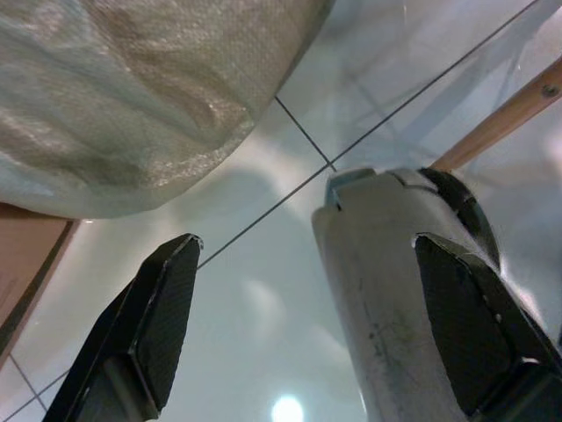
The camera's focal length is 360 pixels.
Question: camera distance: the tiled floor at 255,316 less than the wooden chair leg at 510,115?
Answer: no

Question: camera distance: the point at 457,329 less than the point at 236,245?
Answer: yes

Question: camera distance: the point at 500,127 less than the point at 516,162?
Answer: yes

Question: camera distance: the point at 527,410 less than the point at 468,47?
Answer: yes

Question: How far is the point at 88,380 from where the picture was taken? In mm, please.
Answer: 64

